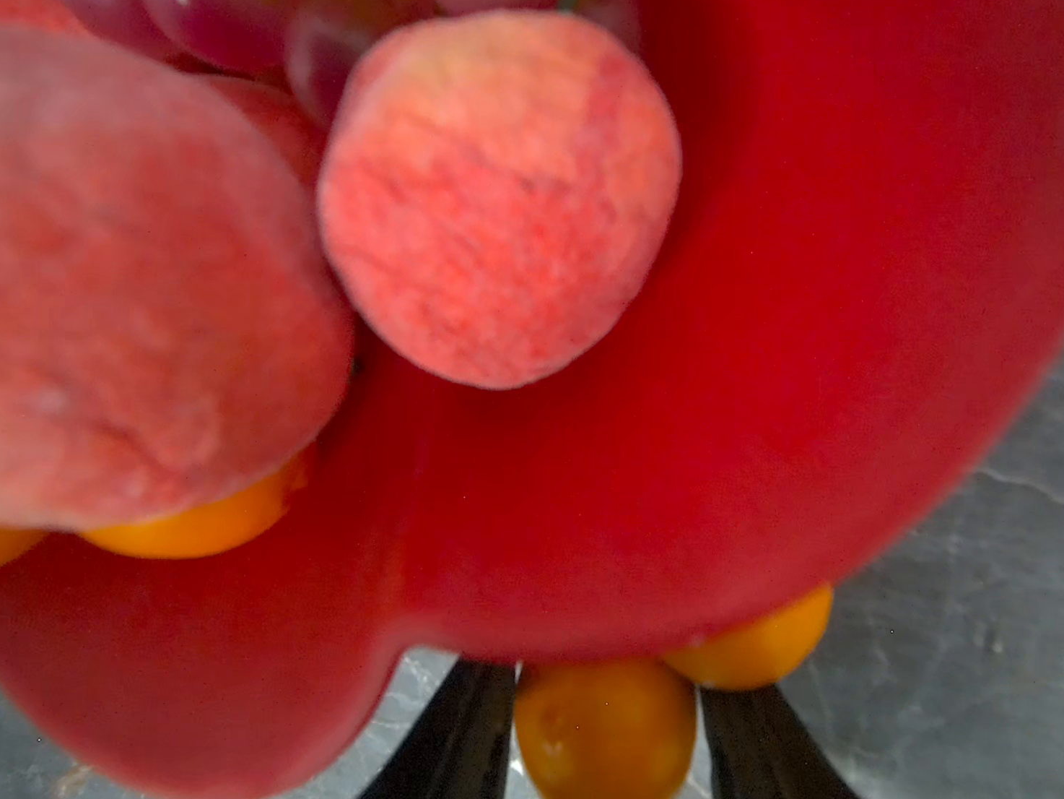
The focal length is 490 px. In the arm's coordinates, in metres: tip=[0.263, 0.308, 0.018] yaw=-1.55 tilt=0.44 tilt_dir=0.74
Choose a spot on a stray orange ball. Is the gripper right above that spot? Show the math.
Stray orange ball: pixel (607, 718)
Going straight down, the gripper lands at: (598, 644)
Error right in the picture: about 0.006 m
Error up in the picture: about 0.002 m
Picture right, in the arm's axes = (cos(yaw), sin(yaw)) = (cos(-1.55), sin(-1.55)) = (0.021, -1.000)
Picture up, in the arm's axes = (-sin(yaw), cos(yaw)) = (1.000, 0.021)
Move = error right * picture right + error up * picture up = 0.006 * (0.021, -1.000) + 0.002 * (1.000, 0.021) = (0.002, -0.006) m
Goal = tip + move = (0.263, 0.308) + (0.002, -0.006) = (0.265, 0.302) m
Length of the move = sqrt(0.002^2 + (-0.006)^2) = 0.006 m
Lined up (within 0.02 m)? 0.006 < 0.02, so yes
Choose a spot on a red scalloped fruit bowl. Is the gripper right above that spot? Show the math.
Red scalloped fruit bowl: pixel (751, 456)
Going straight down, the gripper lands at: (598, 644)
Error right in the picture: about 0.026 m
Error up in the picture: about 0.049 m
Picture right, in the arm's axes = (cos(yaw), sin(yaw)) = (cos(-1.55), sin(-1.55)) = (0.021, -1.000)
Picture up, in the arm's axes = (-sin(yaw), cos(yaw)) = (1.000, 0.021)
Move = error right * picture right + error up * picture up = 0.026 * (0.021, -1.000) + 0.049 * (1.000, 0.021) = (0.050, -0.025) m
Goal = tip + move = (0.263, 0.308) + (0.050, -0.025) = (0.313, 0.283) m
Length of the move = sqrt(0.050^2 + (-0.025)^2) = 0.056 m
Lined up (within 0.02 m)? 0.056 >= 0.02, so no
